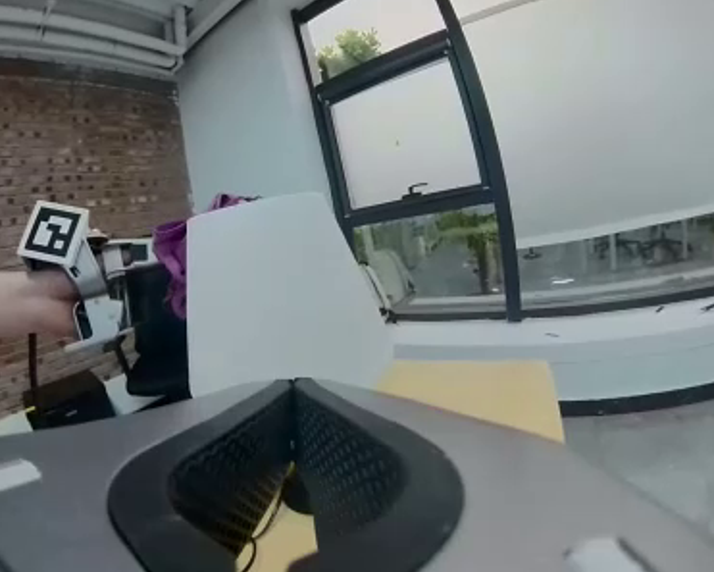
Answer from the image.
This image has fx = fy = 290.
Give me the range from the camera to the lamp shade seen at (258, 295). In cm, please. Its depth is about 21.3 centimeters.
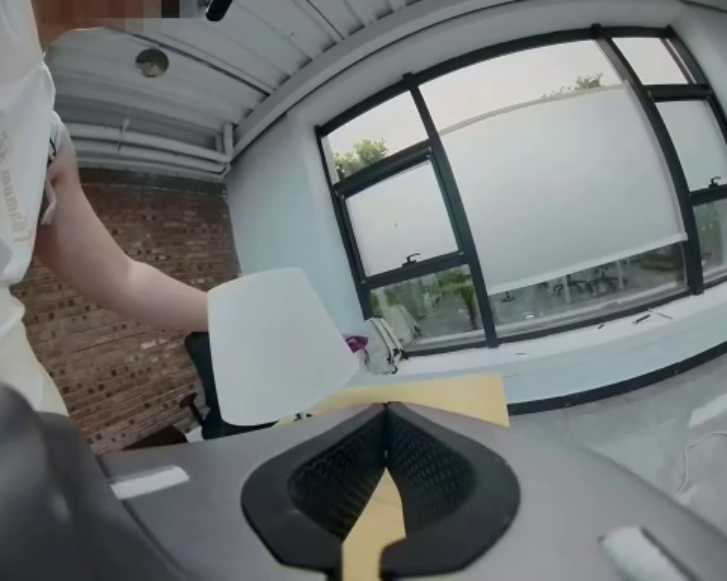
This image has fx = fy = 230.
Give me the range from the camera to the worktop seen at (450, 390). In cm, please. Its depth is about 51.4 centimeters.
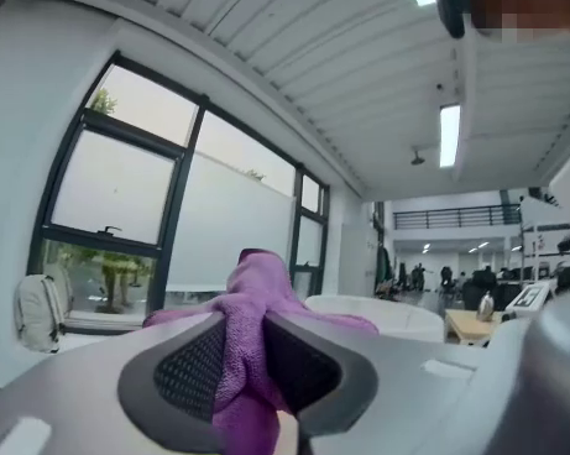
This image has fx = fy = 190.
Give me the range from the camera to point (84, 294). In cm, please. Its depth is about 78.9 centimeters.
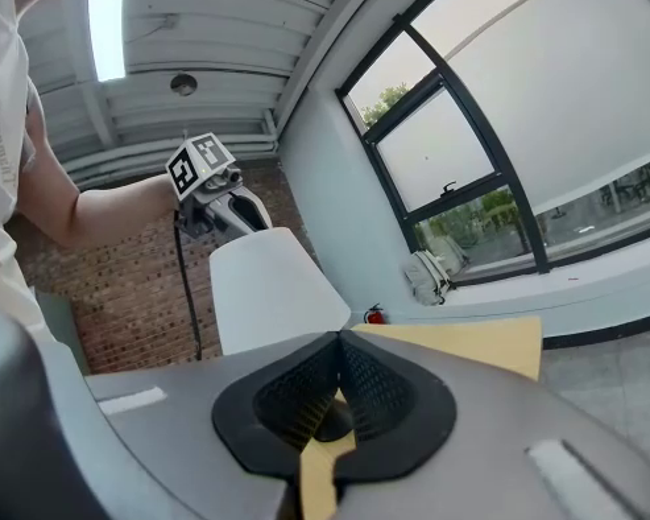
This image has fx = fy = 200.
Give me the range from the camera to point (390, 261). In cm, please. Its depth is about 154.7 centimeters.
